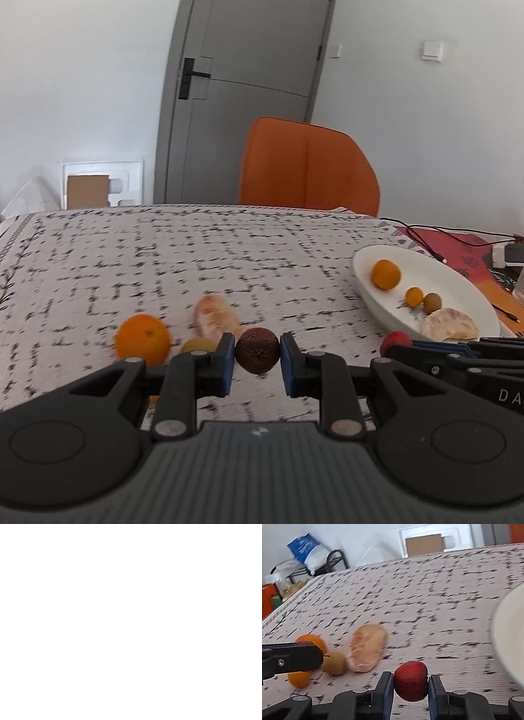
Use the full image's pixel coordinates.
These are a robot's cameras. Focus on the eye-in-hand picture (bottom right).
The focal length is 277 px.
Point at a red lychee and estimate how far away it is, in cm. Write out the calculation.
Location: (411, 680)
Edges: (394, 681), (427, 681)
Span in pixels = 427 − 394 = 33 px
Physical span ≈ 1.6 cm
Depth = focal length × physical span ÷ span in pixels = 277 × 1.6 ÷ 33 = 13.4 cm
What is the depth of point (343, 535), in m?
1.914
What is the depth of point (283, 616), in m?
0.461
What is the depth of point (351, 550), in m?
1.955
